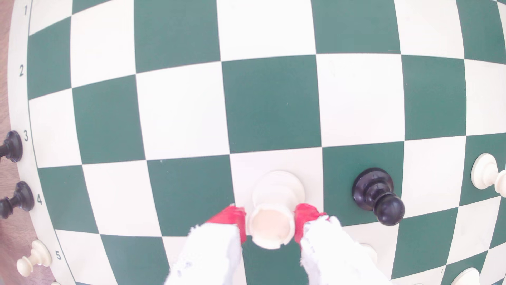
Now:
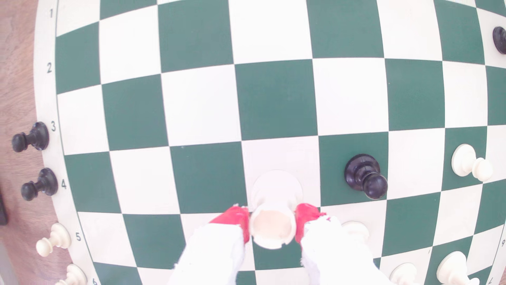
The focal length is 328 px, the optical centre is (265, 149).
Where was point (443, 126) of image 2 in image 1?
[464, 133]
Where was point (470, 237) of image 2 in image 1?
[485, 253]
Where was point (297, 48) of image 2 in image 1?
[297, 42]
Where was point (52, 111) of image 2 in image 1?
[24, 119]
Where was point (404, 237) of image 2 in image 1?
[416, 258]
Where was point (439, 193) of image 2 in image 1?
[456, 209]
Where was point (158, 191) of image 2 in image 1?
[136, 210]
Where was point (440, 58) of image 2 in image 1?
[462, 56]
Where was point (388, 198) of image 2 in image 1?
[401, 217]
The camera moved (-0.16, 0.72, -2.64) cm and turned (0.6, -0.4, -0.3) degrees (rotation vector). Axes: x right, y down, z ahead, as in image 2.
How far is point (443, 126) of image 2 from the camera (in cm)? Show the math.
Same point in image 1: (464, 133)
Lens distortion: too large to triangulate
Depth by eye ≈ 15.6 cm
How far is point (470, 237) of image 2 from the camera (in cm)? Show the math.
Same point in image 1: (485, 253)
Lens distortion: too large to triangulate
Depth by eye ≈ 17.1 cm
